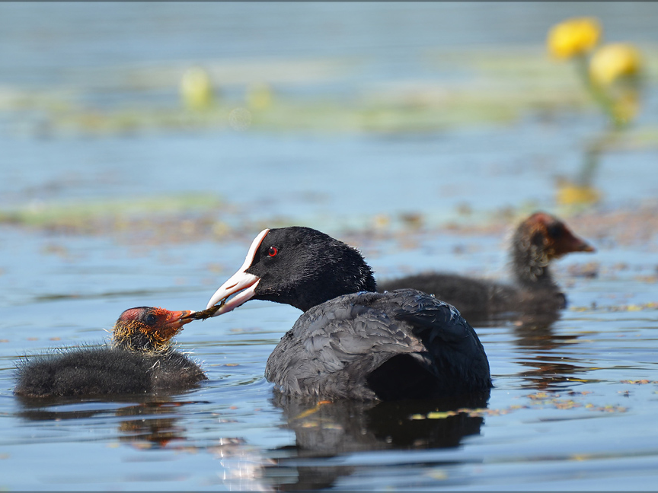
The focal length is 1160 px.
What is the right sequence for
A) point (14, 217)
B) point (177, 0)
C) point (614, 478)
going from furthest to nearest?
1. point (177, 0)
2. point (14, 217)
3. point (614, 478)

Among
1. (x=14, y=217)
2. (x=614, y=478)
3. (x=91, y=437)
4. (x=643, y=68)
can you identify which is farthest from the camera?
(x=643, y=68)

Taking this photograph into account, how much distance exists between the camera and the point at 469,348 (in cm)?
545

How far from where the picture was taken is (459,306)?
8187 millimetres

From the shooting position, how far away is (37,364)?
5902mm

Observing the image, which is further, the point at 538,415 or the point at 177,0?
the point at 177,0

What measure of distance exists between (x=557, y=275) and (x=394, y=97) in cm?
1080

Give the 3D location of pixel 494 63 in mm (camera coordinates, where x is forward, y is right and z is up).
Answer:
(22156, 3159, 3493)

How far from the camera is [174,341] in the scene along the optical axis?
6.76 meters

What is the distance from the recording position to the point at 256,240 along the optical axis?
21.3 feet

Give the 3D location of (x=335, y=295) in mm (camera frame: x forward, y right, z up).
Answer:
(6398, 36, -270)

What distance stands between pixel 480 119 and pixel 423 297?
12.2m

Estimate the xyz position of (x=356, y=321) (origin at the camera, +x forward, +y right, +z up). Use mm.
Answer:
(5234, 125, -338)

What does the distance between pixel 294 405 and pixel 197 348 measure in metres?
1.86

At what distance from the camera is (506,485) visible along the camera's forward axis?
4.15m

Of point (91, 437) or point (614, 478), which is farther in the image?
point (91, 437)

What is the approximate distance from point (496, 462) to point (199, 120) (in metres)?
15.0

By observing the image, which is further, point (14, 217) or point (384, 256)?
point (14, 217)

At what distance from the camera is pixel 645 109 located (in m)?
18.9

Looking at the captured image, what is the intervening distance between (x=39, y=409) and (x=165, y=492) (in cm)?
161

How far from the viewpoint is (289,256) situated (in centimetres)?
643

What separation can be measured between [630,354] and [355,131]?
1155cm

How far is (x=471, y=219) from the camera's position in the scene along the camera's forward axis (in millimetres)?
11477
